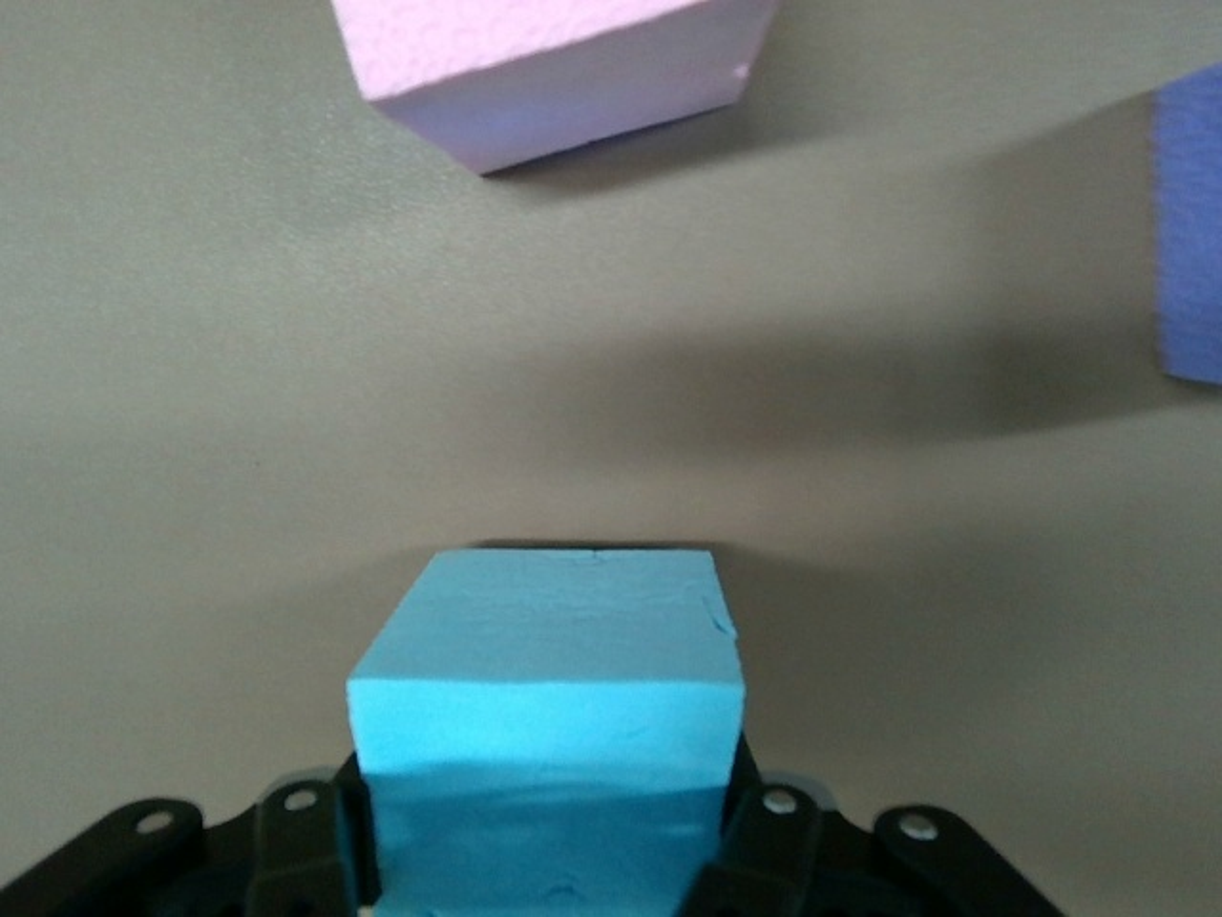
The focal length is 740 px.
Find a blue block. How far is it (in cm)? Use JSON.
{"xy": [1190, 104], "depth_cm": 15.1}
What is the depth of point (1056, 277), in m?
0.17
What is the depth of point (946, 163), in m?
0.17
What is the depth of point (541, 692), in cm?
11.1
